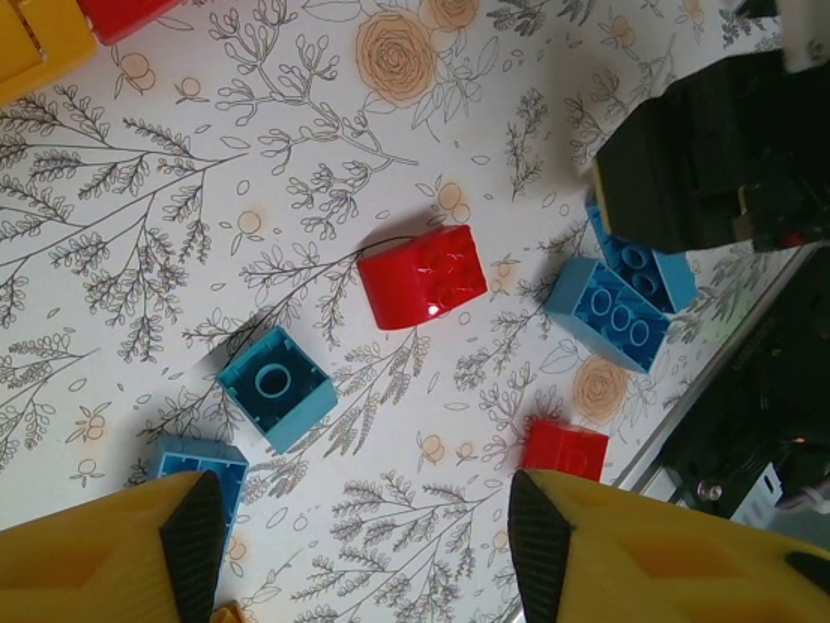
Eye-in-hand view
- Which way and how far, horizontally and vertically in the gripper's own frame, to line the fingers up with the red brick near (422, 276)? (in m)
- Right 0.026m, down 0.032m.
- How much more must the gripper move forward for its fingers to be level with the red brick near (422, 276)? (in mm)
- Around 151mm.
